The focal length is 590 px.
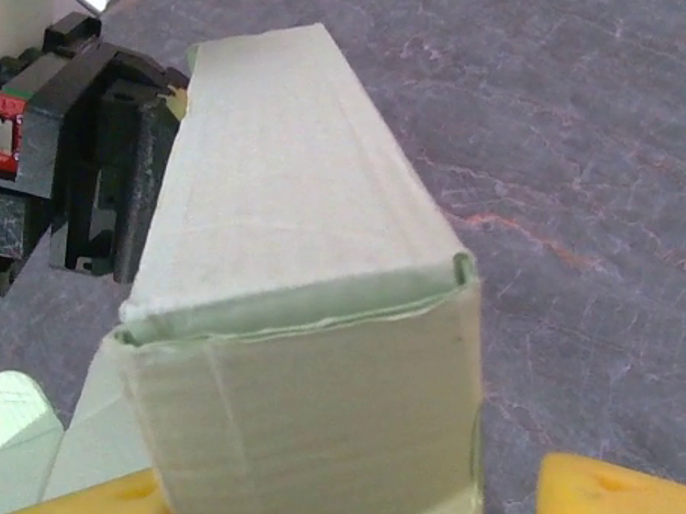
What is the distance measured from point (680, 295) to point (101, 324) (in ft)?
1.221

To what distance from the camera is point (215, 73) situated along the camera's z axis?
0.146 metres

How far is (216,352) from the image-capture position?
0.204 feet

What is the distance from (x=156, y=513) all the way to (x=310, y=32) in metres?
0.140

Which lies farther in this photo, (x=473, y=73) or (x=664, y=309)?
(x=473, y=73)

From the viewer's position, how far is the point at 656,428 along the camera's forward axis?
0.944 feet

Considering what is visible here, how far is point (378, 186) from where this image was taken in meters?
0.082

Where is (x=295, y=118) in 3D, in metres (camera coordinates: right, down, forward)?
(-0.009, -0.025, 0.110)

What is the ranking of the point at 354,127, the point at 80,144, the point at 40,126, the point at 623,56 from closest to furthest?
the point at 354,127
the point at 40,126
the point at 80,144
the point at 623,56

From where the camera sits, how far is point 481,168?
399 mm

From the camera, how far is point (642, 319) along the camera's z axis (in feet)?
1.040

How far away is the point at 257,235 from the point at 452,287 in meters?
0.025

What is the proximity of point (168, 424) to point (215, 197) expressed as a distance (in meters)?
0.033

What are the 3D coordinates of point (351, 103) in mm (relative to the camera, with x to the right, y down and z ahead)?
(2, -30, 115)

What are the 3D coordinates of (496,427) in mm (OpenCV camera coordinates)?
(82, 91, 311)

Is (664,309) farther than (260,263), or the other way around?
(664,309)

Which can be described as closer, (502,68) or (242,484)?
(242,484)

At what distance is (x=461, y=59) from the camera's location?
45.8cm

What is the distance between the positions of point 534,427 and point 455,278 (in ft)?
0.886

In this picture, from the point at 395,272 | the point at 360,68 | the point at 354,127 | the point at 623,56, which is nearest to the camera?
the point at 395,272

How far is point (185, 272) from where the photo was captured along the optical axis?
0.068 meters

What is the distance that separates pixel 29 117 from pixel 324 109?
0.256 feet

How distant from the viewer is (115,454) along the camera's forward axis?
224mm
